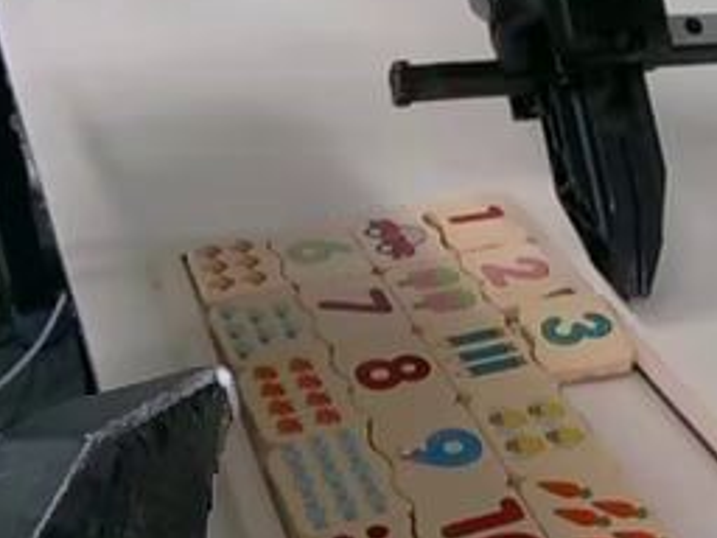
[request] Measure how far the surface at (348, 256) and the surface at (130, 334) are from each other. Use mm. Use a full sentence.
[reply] The surface at (130, 334) lies at a distance from the surface at (348, 256) of about 75 millimetres.
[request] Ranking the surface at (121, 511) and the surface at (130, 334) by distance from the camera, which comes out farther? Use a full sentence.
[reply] Given the surface at (121, 511) and the surface at (130, 334), the farther one from the lens is the surface at (130, 334).
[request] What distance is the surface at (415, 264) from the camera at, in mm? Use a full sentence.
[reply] The camera's distance to the surface at (415, 264) comes out to 359 millimetres.
